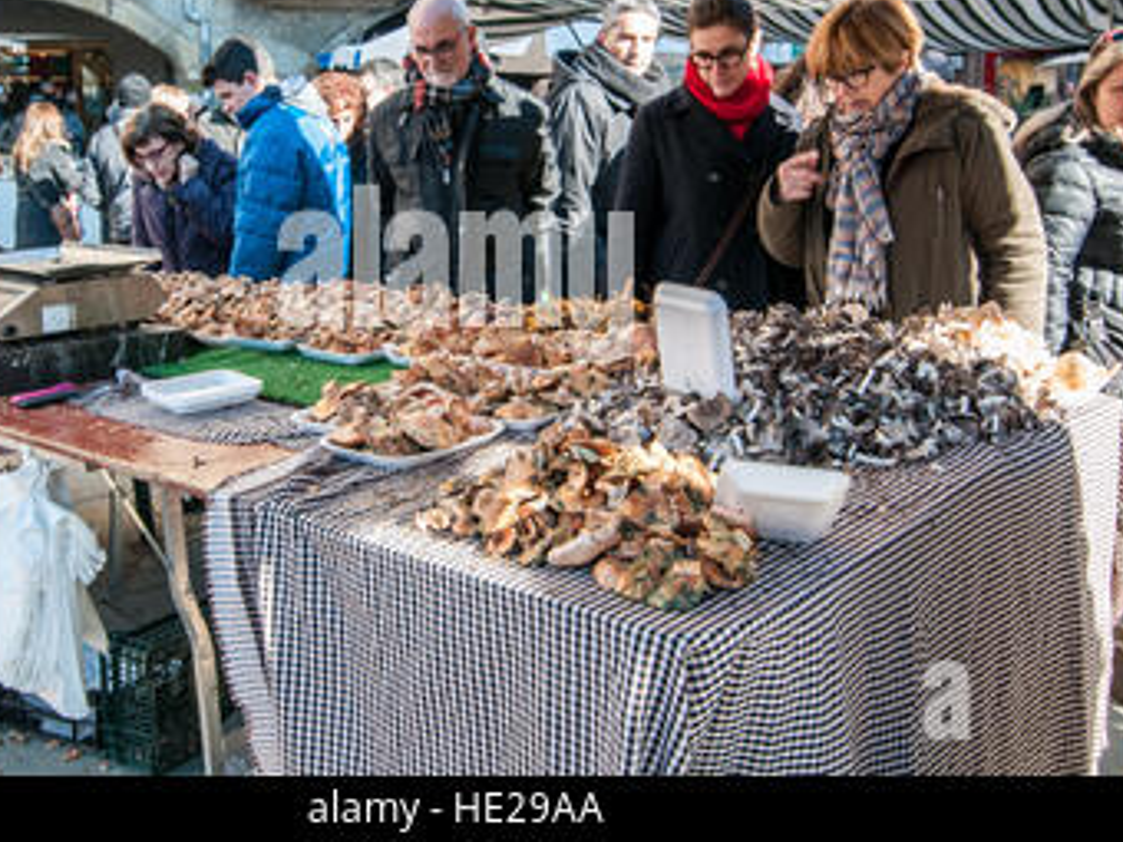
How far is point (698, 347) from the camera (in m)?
2.174
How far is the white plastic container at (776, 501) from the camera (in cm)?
178.3
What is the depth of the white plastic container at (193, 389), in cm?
271.9
